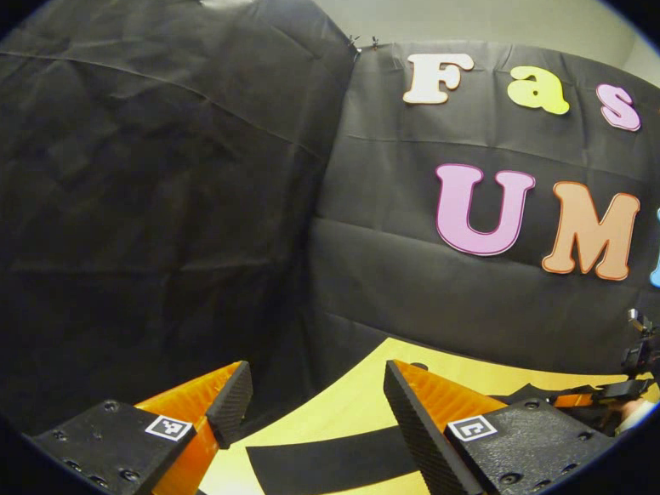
Q1. Need to know if the surface at (207,386) is further from the camera than the yellow table seen at (331,418). True or false?
A1. False

Q2. Need to know if the surface at (372,144) is further from the camera than the surface at (196,74). True or false?
A2. True

Q3. Need to know if the surface at (446,401) is further from the camera than the surface at (531,109). True or false?
A3. False

Q4. Need to know if the surface at (406,110) is further from the camera than the surface at (227,321). True or false?
A4. True

Q5. Between the yellow table seen at (331,418) and the surface at (446,401), how far is it in inches?
A5. 15.9 inches

